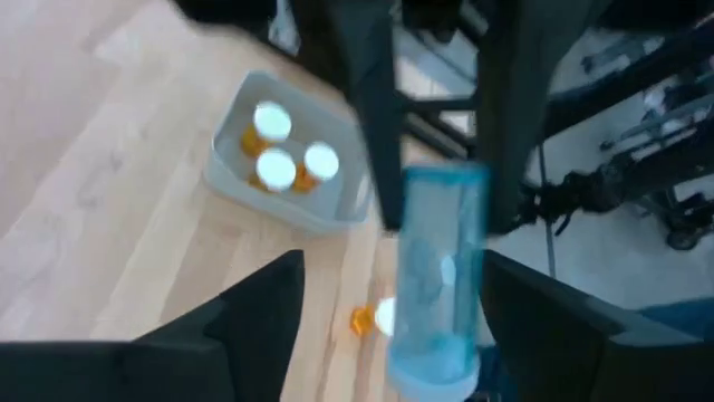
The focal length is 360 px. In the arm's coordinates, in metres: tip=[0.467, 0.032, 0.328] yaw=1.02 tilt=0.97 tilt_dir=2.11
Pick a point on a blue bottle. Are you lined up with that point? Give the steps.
Blue bottle: at (438, 278)
Going straight down, the gripper lands at: (393, 267)
Gap right in the picture ≈ 0.000 m
Gap up in the picture ≈ -0.008 m
Picture right, in the arm's axes = (cos(yaw), sin(yaw)) = (cos(1.02), sin(1.02)) = (0.523, 0.852)
Picture up, in the arm's axes = (-sin(yaw), cos(yaw)) = (-0.852, 0.523)
Move = gap right × picture right + gap up × picture up = 0.000 × (0.523, 0.852) + (-0.008) × (-0.852, 0.523) = (0.007, -0.004) m
Target = tip + move = (0.467, 0.032) + (0.007, -0.004) = (0.474, 0.028) m
Distance to move = √(0.007² + (-0.004)²) = 0.008 m
Lined up (within 0.02 m)? 0.008 < 0.02, so yes
